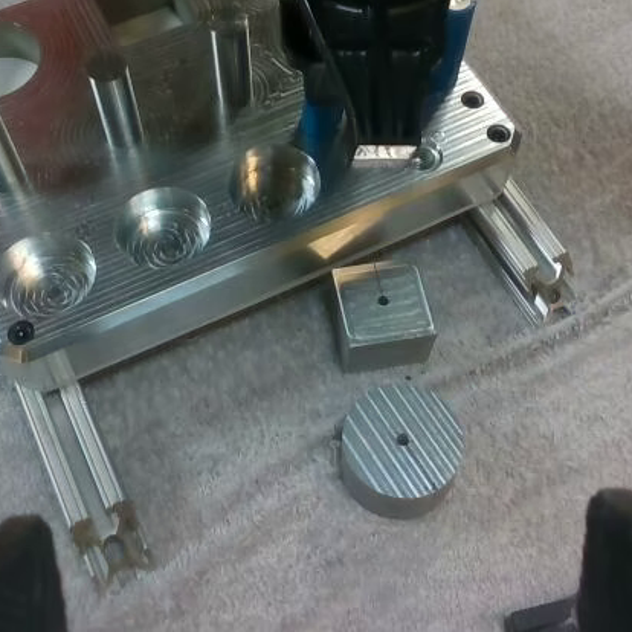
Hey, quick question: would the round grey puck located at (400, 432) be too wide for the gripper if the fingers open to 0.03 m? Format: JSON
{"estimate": true}
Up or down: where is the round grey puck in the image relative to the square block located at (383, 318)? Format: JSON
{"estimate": "down"}
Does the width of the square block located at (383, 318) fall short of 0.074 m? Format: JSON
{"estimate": true}
